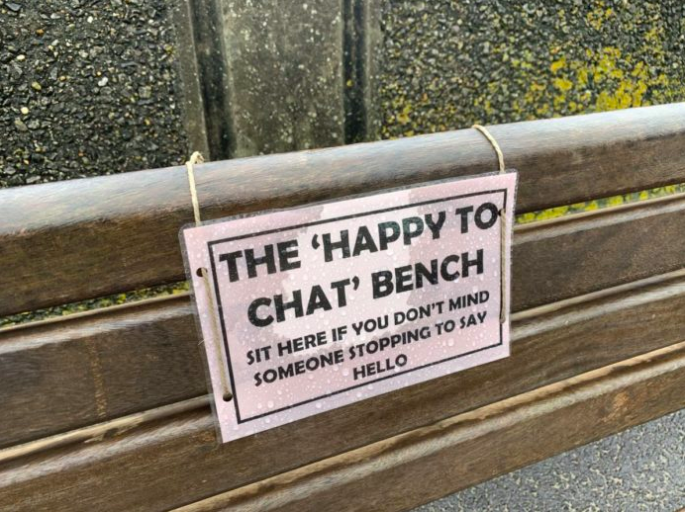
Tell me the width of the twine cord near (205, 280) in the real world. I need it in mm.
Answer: Looks like 3 mm.
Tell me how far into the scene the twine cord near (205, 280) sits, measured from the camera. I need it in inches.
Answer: Roughly 22.2 in.
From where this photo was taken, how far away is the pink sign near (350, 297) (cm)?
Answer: Approximately 60.7 cm.
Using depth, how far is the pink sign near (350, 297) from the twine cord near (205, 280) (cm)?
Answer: Around 10.3 cm, point to point.
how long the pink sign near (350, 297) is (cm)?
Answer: 21.9 cm end to end.
